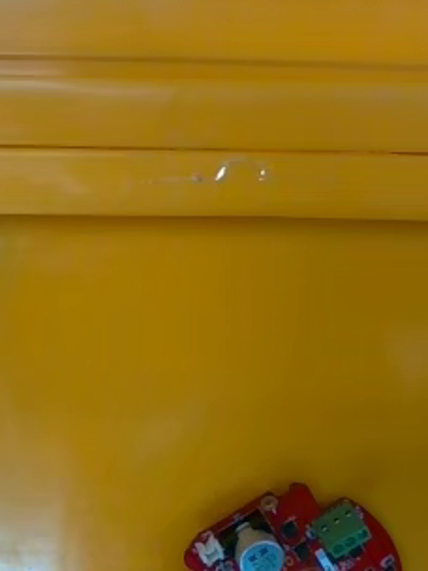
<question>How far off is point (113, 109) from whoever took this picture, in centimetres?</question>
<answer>Depth: 16.3 cm.</answer>
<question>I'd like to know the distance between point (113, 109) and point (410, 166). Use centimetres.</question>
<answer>approx 6.8 cm</answer>
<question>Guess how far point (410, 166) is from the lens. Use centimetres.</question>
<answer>Close to 17.2 cm.</answer>
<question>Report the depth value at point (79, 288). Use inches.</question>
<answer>Around 9.4 in.</answer>
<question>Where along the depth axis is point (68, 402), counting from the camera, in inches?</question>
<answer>Somewhere near 9.8 in.</answer>
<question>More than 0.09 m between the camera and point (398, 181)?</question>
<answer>yes</answer>
